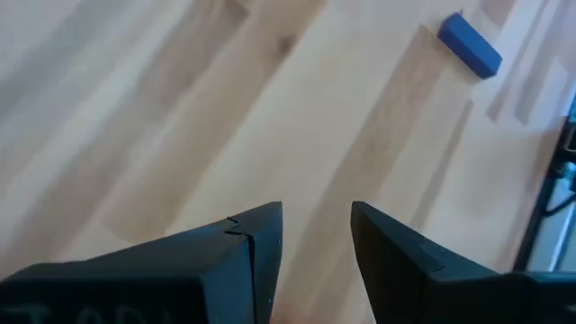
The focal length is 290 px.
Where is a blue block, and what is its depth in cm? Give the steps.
Pixel: (463, 40)
Opposite edges: (444, 21), (495, 72)
Span in the image = √((495 − 444)² + (72 − 21)²) = 72 px
Actual span ≈ 7.7 cm
Depth = focal length × actual span / span in the image = 290 × 7.7 / 72 = 31.0 cm
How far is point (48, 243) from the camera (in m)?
0.18
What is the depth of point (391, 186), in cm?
26.5
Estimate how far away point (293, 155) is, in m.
0.23
